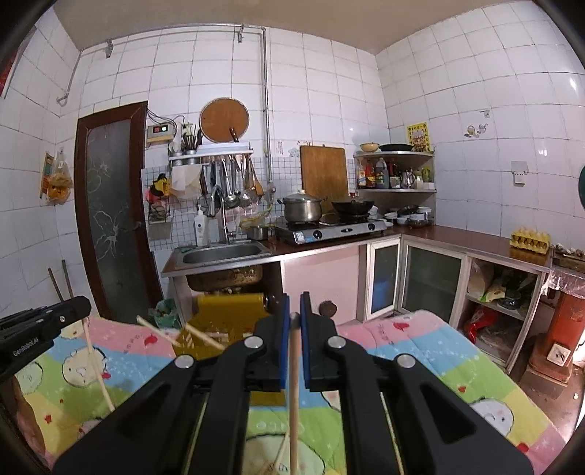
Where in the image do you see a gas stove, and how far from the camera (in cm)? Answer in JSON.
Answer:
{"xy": [329, 228], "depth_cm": 134.3}

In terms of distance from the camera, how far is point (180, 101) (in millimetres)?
1284

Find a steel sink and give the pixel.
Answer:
[223,254]

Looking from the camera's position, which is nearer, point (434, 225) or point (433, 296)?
point (433, 296)

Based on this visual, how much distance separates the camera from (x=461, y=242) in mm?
1131

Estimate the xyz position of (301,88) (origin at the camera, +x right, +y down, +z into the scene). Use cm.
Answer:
(7.1, -130.6, 162.4)

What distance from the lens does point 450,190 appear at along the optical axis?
1.542m

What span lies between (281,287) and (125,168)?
4.522ft

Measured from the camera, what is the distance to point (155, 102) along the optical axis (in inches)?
47.44

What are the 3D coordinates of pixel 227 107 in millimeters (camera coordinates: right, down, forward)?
(-484, -984, 1413)

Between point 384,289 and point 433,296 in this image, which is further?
point 384,289

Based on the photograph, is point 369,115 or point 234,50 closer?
point 234,50

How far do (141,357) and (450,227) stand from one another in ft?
7.008

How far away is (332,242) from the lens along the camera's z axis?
1326 mm

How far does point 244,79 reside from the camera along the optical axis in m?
1.429

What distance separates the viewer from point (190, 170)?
4.262ft

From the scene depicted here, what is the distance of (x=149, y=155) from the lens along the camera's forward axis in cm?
128.1

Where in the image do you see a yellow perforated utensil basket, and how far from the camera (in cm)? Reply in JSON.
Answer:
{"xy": [234, 311], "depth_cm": 32.5}

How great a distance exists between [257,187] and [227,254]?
0.586 m

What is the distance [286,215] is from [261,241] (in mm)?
242
